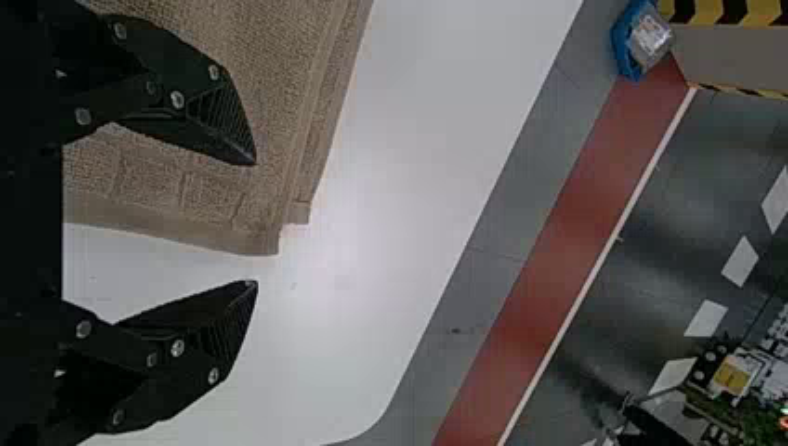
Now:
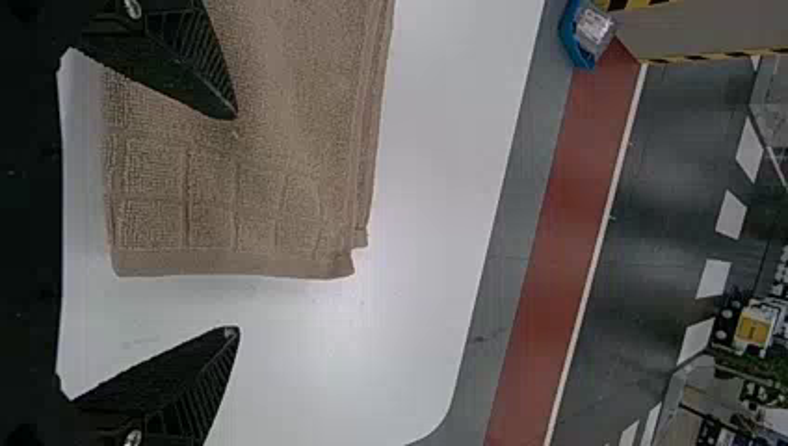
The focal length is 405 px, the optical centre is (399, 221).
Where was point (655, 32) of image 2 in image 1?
[713, 55]
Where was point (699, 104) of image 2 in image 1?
[739, 142]
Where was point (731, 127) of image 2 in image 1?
[766, 172]
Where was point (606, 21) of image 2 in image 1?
[665, 32]
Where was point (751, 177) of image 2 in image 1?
[772, 228]
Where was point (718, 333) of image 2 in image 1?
[696, 373]
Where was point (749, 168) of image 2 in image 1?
[772, 218]
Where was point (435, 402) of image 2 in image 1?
[369, 402]
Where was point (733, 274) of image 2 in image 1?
[727, 319]
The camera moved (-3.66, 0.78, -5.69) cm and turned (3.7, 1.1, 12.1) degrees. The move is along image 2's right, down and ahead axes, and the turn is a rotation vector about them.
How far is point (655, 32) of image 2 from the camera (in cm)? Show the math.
Match in image 1: (713, 55)
Lens distortion: small
Without the rotation = (713, 55) rotated by (-3.7, -1.1, -12.1) degrees = (655, 29)
Disparity in y = 29 − 32 = -3 px, too small to triangulate
Estimated depth ≈ 211.8 cm
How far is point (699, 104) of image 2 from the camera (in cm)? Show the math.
Match in image 1: (739, 142)
Lens distortion: small
Without the rotation = (739, 142) rotated by (-3.7, -1.1, -12.1) degrees = (700, 103)
Disparity in x = 700 − 699 = 1 px, too small to triangulate
Estimated depth ≈ 371.4 cm
